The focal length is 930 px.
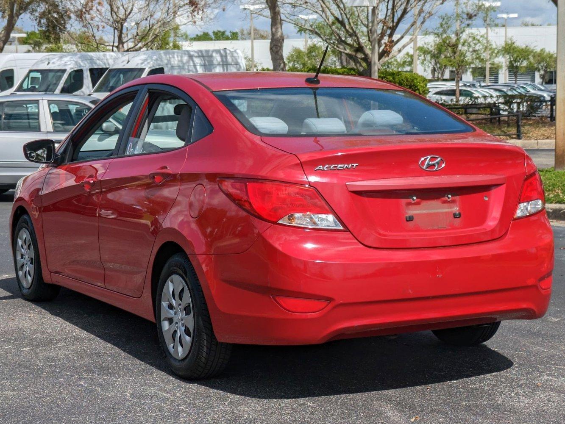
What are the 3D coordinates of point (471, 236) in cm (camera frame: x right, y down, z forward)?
(90, 12, 442)

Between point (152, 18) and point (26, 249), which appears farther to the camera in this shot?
point (152, 18)

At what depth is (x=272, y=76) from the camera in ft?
18.1

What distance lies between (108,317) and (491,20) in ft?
195

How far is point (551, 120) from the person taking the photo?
28.7m

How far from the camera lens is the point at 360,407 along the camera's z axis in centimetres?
442

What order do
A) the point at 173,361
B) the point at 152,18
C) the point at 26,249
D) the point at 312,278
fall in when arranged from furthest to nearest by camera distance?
the point at 152,18 → the point at 26,249 → the point at 173,361 → the point at 312,278

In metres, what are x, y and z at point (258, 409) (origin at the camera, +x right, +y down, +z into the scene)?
(-0.12, 0.94, 4.42)

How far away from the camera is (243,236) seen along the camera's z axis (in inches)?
169

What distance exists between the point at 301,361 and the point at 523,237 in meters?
1.48

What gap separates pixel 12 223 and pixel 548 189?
762 cm

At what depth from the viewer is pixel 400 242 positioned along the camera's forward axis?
4.30m

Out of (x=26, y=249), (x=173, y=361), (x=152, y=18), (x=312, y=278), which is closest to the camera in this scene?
(x=312, y=278)

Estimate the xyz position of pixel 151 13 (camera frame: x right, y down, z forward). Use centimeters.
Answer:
(-545, -830, 3868)

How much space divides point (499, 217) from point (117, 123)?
284 centimetres

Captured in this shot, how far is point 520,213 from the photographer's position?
4.61 m

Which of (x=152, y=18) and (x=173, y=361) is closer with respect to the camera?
(x=173, y=361)

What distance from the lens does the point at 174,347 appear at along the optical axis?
4945mm

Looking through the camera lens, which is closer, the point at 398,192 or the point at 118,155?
the point at 398,192

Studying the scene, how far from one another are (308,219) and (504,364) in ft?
5.58

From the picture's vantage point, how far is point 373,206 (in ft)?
14.0

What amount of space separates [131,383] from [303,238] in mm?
1357

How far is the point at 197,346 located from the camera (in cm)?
469
